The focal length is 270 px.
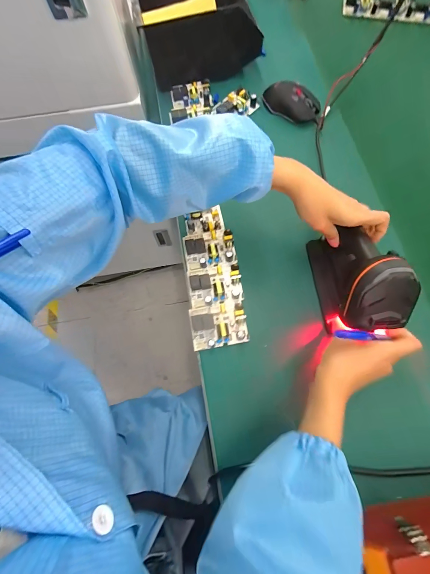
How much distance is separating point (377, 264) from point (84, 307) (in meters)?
1.168

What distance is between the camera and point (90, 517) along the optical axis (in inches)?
8.42

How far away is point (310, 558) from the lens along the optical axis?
8.22 inches

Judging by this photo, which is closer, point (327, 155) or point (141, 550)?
point (141, 550)

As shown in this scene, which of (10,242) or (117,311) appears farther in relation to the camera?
(117,311)

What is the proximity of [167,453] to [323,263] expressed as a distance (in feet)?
1.392

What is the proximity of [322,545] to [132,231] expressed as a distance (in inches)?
32.72

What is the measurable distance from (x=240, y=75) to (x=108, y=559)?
767 millimetres

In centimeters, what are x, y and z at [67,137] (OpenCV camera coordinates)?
(-16.2, -16.4, 29.0)

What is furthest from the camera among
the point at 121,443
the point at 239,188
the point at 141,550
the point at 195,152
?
the point at 121,443

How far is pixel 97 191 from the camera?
0.946ft

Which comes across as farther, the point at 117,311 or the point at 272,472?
the point at 117,311

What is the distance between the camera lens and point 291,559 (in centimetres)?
20.6

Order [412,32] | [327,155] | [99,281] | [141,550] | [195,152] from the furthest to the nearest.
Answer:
[99,281]
[412,32]
[327,155]
[141,550]
[195,152]

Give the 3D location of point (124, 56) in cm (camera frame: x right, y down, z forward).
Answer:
(-15.6, -39.8, 45.8)

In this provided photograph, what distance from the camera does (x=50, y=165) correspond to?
0.263 m

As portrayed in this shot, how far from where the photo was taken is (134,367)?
1.057 metres

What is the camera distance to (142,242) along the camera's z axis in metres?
0.918

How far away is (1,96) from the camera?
0.469 m

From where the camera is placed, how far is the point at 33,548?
0.169 m

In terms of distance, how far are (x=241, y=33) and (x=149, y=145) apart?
1.242 ft

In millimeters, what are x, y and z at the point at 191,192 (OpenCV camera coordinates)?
(-30, -118, 331)

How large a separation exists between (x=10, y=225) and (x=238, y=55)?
1.813 ft
